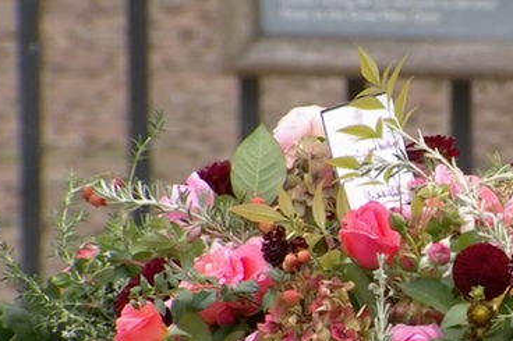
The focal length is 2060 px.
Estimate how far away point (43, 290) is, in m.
2.310
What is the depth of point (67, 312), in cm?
223.6
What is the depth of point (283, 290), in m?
2.024
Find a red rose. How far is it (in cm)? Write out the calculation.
Position in the image: (368, 235)
Endpoints: (365, 205), (374, 269)
Apparent size = √((374 − 365)² + (269 − 205)²) = 65 px
Actual size ≈ 6.4 cm
Depth = focal length × actual size / apparent size = 2060 × 6.4 / 65 = 202.8 cm
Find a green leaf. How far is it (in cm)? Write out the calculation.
Position in the image: (258, 167)
Endpoints: (254, 196), (262, 125)
Apparent size = √((262 − 254)² + (196 − 125)²) = 71 px
Actual size ≈ 7.7 cm
Depth = focal length × actual size / apparent size = 2060 × 7.7 / 71 = 223.4 cm
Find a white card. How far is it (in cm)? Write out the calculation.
Position in the image: (363, 149)
Endpoints: (345, 105), (393, 208)
Apparent size = √((393 − 345)² + (208 − 105)²) = 114 px
Actual size ≈ 12.3 cm
Depth = focal length × actual size / apparent size = 2060 × 12.3 / 114 = 222.3 cm
